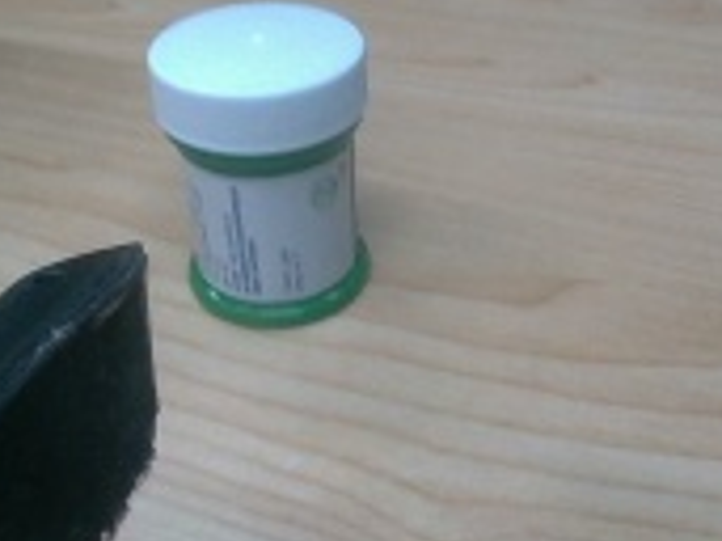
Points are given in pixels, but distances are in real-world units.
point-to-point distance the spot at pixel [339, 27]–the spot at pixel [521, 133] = 8.7 centimeters
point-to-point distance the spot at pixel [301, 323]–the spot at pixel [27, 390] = 11.9 centimeters
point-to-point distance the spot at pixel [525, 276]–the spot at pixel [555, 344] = 2.2 centimeters
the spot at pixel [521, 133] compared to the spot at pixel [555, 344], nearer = the spot at pixel [555, 344]
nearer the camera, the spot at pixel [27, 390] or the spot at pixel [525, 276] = the spot at pixel [27, 390]
